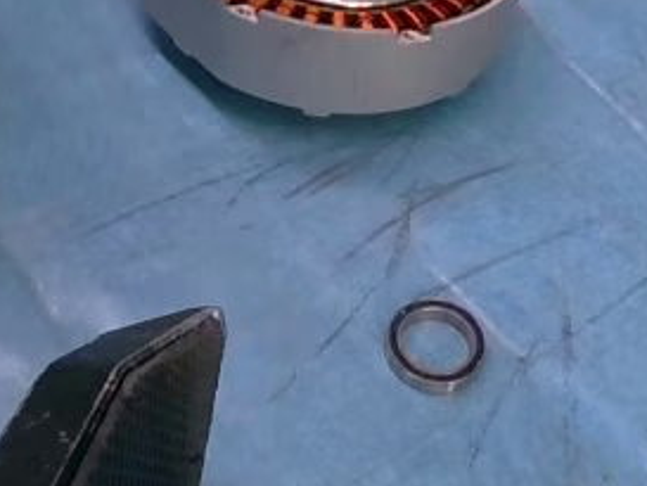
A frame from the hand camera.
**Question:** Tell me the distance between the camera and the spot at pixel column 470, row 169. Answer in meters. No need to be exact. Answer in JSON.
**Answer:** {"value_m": 0.21}

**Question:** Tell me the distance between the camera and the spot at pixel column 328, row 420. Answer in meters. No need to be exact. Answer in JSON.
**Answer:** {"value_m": 0.17}

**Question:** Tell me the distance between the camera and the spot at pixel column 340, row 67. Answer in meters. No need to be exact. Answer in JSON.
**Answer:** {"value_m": 0.20}

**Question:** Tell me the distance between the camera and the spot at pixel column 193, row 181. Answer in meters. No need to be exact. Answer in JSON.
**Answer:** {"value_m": 0.20}

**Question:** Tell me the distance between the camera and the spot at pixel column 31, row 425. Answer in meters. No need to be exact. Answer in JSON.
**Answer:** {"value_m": 0.08}

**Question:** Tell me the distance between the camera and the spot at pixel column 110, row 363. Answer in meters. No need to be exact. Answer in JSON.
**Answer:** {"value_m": 0.08}

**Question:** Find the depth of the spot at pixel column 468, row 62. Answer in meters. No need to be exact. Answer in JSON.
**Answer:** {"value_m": 0.21}

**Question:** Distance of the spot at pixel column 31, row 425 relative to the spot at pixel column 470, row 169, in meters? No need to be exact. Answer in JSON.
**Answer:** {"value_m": 0.15}

